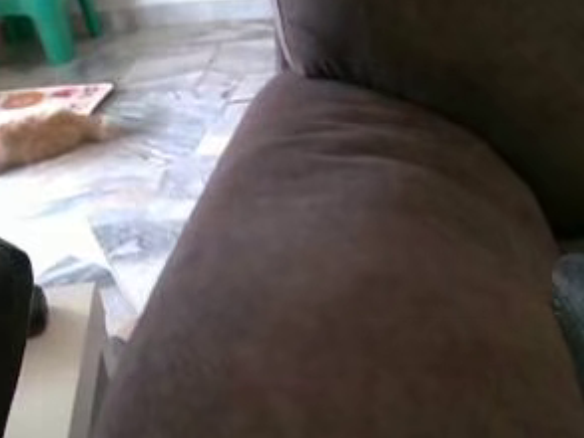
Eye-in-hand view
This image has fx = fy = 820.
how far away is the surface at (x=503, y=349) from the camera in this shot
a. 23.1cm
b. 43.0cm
b
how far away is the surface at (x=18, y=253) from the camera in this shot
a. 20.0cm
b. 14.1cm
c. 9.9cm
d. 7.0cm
c
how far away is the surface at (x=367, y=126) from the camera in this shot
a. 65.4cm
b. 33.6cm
a
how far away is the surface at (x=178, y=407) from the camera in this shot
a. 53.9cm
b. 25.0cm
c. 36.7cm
c
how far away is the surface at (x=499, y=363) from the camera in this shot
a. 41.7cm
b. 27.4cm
a
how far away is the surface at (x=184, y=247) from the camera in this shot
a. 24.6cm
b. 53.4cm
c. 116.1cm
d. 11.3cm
b
